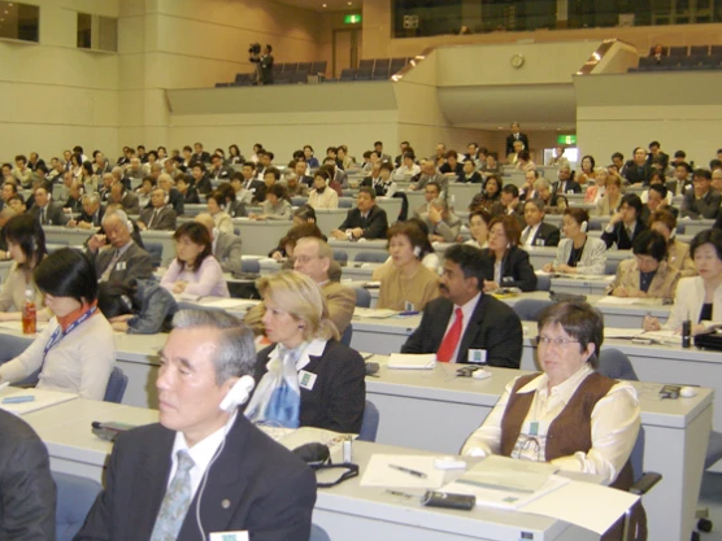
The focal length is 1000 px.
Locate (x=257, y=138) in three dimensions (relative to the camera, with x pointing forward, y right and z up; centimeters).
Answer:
(2400, -249, 320)

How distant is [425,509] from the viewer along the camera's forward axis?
2.71 metres

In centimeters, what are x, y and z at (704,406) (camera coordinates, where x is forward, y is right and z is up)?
(404, 137, -54)

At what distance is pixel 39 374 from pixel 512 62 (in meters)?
20.6

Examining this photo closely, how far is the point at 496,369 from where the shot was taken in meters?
4.61

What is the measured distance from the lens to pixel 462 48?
952 inches

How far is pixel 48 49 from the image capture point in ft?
75.5

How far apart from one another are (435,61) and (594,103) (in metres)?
5.00

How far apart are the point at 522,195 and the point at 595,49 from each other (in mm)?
9339

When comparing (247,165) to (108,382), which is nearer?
(108,382)

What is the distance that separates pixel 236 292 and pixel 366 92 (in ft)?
51.4

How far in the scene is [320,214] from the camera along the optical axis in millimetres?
13729

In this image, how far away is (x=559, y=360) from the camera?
3383 mm

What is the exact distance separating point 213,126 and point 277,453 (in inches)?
891

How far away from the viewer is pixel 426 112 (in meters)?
24.0

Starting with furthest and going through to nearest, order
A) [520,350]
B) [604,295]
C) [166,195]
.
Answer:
[166,195] → [604,295] → [520,350]

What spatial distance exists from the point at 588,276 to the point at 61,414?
5.37m

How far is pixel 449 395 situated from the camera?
4.18 m

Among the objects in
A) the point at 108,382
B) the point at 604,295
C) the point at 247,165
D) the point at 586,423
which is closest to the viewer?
the point at 586,423

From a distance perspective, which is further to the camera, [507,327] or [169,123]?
[169,123]

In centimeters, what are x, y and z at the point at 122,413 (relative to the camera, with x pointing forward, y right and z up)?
(365, -87, -52)

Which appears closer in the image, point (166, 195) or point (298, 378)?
point (298, 378)

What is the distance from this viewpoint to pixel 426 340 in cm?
512
